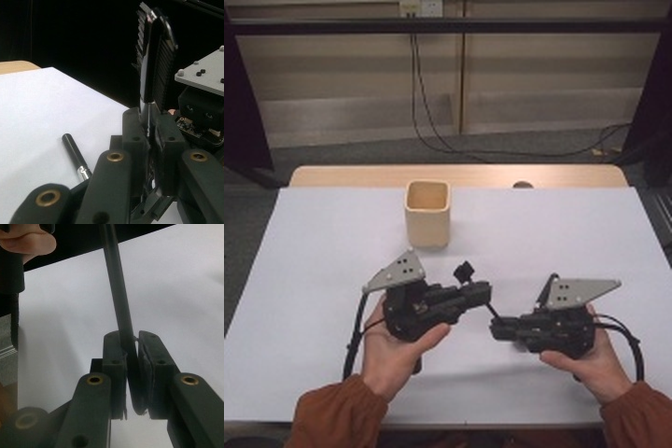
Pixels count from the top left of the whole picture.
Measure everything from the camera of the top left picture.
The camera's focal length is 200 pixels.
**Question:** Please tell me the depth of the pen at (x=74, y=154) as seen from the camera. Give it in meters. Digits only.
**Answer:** 0.303

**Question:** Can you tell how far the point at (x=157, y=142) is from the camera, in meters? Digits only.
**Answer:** 0.083

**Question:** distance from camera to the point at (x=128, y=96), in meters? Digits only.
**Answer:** 1.033

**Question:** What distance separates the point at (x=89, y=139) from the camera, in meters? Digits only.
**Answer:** 0.366

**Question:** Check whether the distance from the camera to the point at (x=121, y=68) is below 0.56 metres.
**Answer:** Nope.

